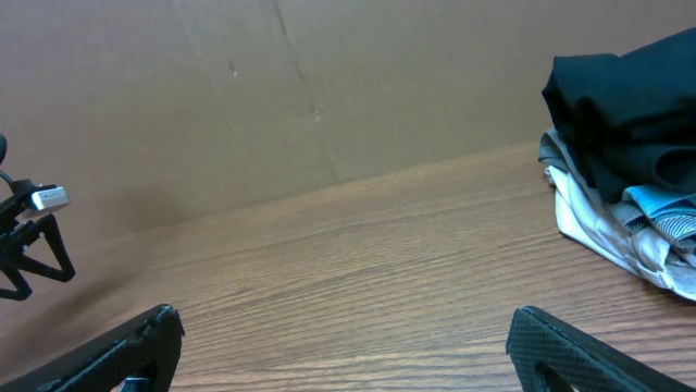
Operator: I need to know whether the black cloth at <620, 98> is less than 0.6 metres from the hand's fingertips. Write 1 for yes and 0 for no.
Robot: 1
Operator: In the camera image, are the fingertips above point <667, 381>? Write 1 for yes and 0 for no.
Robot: 1
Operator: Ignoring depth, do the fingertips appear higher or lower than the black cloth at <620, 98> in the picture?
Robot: lower
